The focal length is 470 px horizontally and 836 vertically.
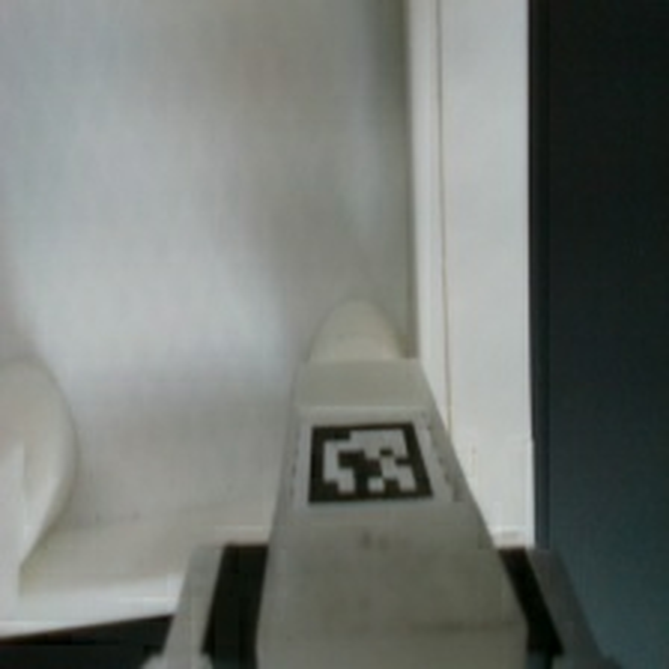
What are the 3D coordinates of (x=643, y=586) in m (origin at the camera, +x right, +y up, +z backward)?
(0.102, -0.048, -0.158)

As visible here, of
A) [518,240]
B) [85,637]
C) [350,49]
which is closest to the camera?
[518,240]

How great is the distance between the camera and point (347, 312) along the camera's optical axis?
0.484 feet

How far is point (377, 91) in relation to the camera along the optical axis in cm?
14.0

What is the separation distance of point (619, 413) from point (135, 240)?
157 mm

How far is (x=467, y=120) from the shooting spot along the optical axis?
0.379 feet

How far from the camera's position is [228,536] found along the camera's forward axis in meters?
0.15

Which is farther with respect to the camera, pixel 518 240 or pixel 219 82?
pixel 219 82

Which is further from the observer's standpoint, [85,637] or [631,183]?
[85,637]

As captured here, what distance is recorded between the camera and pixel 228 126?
0.475 feet

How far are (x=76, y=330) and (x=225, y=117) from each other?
2.56 inches

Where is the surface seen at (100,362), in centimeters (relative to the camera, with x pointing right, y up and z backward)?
(-8.0, -0.6, -15.8)

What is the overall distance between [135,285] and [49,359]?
3.4cm

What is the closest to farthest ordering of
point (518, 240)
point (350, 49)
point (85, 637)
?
point (518, 240)
point (350, 49)
point (85, 637)

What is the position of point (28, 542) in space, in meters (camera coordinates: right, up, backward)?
(-0.094, -0.036, -0.143)

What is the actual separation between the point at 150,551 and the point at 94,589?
0.02m

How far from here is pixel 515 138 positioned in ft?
0.38

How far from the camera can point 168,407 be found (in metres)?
0.16

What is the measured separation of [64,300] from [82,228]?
15mm

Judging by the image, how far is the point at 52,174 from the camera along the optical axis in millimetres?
151

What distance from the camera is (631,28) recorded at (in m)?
0.14

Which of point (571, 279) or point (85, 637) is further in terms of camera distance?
point (85, 637)

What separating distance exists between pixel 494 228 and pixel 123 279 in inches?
4.50
